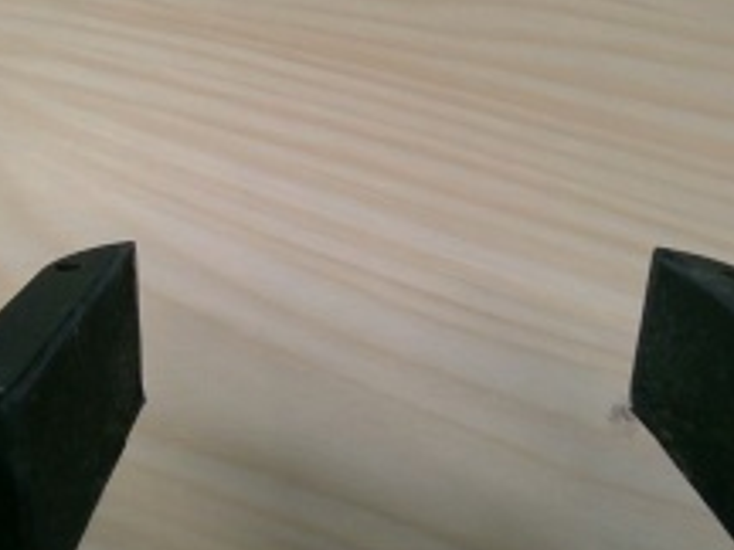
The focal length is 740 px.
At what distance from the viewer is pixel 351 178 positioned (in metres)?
0.159

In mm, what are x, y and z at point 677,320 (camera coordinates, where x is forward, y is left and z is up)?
(92, -37, -5)

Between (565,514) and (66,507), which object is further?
(565,514)

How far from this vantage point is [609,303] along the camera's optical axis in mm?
148

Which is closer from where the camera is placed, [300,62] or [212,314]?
[212,314]

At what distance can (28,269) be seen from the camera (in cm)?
14.2

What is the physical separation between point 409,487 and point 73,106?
0.112m

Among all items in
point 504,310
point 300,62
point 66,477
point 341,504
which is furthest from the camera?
point 300,62

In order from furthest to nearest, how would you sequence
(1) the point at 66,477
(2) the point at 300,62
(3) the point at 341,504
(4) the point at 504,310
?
(2) the point at 300,62, (4) the point at 504,310, (3) the point at 341,504, (1) the point at 66,477

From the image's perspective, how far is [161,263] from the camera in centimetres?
14.5

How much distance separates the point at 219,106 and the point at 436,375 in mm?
79

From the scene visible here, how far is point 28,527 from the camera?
6.5 cm

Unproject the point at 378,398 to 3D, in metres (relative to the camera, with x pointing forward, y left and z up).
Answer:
(0.135, -0.002, -0.022)

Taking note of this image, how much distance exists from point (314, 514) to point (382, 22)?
0.396 feet

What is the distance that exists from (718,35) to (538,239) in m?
0.083

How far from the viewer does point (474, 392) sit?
13.7 cm

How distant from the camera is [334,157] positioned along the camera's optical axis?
16.2 cm

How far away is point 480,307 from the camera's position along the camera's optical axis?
146 mm

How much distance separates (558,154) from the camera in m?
0.166

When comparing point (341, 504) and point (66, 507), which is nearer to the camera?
point (66, 507)

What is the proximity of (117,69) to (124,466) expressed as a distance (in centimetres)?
9.5

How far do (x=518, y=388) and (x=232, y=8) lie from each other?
11.7cm

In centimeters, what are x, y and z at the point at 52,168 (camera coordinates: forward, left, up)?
(15.5, 6.8, 2.3)
